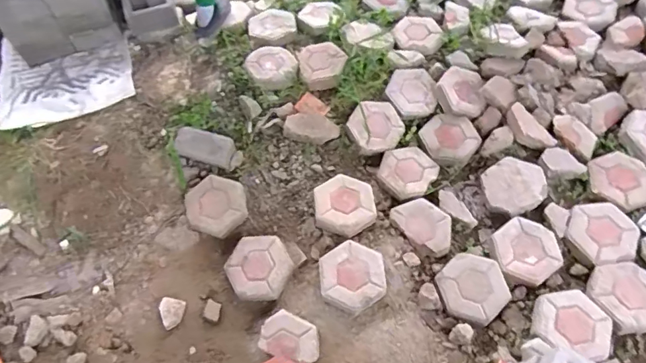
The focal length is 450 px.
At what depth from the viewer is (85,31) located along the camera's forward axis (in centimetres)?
188.0

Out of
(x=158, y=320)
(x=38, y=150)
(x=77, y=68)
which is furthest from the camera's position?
(x=77, y=68)

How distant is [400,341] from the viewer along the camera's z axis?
1.351 meters

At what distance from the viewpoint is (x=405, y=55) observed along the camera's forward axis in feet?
6.001

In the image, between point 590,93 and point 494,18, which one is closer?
point 590,93

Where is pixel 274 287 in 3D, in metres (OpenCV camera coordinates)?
(-0.153, 0.335, 1.430)

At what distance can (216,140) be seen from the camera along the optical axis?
162.1 centimetres

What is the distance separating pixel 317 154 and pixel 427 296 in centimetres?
62.4

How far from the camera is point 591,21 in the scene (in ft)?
6.288

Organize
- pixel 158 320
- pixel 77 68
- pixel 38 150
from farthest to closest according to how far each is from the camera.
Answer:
pixel 77 68 → pixel 38 150 → pixel 158 320

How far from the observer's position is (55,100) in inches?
69.24

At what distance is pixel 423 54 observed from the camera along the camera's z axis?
6.049 feet

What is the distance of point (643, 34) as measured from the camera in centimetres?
186.2

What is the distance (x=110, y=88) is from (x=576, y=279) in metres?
1.858

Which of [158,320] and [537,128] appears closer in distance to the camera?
[158,320]

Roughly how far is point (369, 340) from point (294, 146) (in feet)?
2.364

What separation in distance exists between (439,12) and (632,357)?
1.472 metres

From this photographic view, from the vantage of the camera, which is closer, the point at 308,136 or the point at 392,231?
the point at 392,231

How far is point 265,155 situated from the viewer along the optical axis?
1661 millimetres

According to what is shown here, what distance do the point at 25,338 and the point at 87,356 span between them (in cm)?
19.8

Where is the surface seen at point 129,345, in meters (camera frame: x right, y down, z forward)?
(-0.606, 0.513, 1.421)

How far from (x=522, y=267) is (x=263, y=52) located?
1235mm

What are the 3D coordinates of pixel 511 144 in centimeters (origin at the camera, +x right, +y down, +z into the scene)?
(69.1, -13.7, 166.7)
